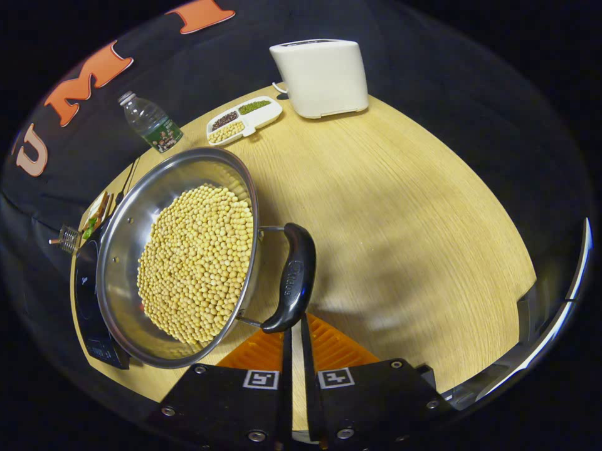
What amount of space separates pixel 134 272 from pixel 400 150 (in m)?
0.373

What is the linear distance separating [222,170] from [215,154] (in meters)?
0.021

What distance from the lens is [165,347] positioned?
0.428 feet

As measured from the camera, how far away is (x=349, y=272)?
0.504 feet

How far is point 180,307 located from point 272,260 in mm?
111

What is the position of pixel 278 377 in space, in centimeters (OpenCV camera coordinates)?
(-0.7, 6.5, 5.8)

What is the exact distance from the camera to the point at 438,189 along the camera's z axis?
0.167 metres

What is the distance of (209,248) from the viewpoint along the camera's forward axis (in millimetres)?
188

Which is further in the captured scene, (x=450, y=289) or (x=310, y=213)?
(x=310, y=213)

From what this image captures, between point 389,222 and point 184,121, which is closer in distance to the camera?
point 389,222

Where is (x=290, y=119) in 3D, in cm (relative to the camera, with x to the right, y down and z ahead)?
(-1.2, -18.1, 27.2)

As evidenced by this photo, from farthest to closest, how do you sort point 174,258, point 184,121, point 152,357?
point 184,121
point 174,258
point 152,357

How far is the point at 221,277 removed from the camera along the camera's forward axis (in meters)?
0.170

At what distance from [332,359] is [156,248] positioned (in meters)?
0.240

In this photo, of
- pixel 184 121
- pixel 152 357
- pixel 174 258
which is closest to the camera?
pixel 152 357

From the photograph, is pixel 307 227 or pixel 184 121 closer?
pixel 307 227

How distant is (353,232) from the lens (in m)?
0.168

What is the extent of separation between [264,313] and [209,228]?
112mm

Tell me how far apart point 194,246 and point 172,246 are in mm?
37

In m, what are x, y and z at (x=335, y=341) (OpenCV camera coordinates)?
(0.021, 0.072, 0.097)

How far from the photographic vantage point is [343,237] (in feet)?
0.553

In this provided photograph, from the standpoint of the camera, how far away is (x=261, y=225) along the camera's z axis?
194mm

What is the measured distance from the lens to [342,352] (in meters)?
0.085
